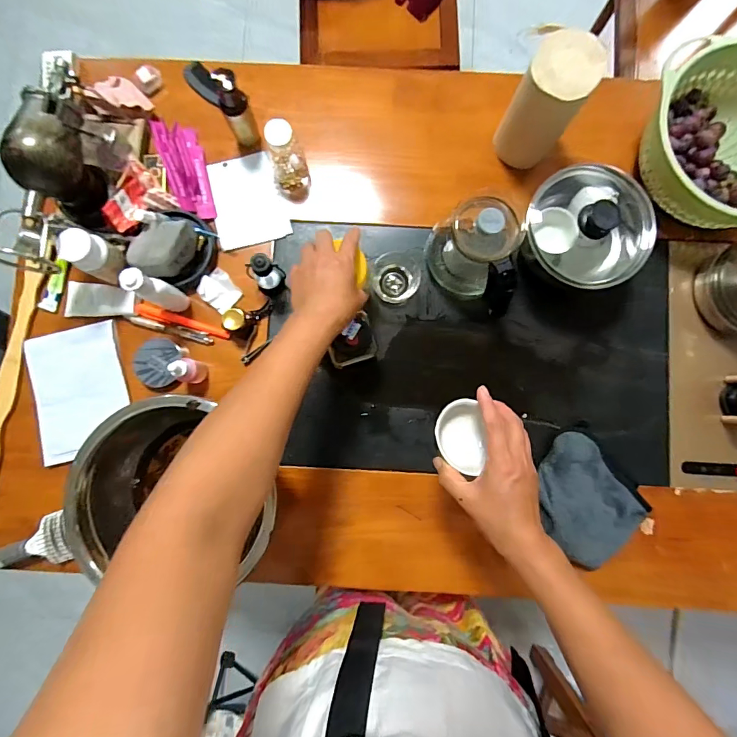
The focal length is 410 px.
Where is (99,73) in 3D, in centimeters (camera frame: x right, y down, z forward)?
(-43.9, -48.2, 66.6)

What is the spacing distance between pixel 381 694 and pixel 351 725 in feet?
0.116

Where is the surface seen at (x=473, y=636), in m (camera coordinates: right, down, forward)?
(0.139, 0.357, 0.542)

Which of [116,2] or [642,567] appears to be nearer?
[642,567]

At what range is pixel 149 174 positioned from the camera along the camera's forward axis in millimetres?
617

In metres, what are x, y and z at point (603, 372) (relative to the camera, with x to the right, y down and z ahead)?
(0.349, 0.006, 0.606)

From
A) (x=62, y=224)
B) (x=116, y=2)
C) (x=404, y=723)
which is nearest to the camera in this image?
(x=404, y=723)

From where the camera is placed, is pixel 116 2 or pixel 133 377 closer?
pixel 133 377

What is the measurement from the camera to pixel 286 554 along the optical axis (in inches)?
22.54

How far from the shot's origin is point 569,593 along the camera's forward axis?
362mm

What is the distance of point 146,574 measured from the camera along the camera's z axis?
9.26 inches

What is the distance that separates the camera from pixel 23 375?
0.610 metres

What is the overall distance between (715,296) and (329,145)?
608mm

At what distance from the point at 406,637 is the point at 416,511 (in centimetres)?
17.3

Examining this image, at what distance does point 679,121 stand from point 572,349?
362 mm

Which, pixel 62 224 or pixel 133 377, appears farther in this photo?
pixel 133 377

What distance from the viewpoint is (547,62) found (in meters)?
0.483

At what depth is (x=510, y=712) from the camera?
37.1cm

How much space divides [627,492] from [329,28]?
3.824 ft

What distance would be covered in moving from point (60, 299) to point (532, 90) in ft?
2.365

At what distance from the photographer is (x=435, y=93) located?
652 millimetres

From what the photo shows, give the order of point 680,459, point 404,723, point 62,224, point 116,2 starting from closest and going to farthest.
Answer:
point 404,723 → point 62,224 → point 680,459 → point 116,2

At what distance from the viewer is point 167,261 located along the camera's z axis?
1.855ft
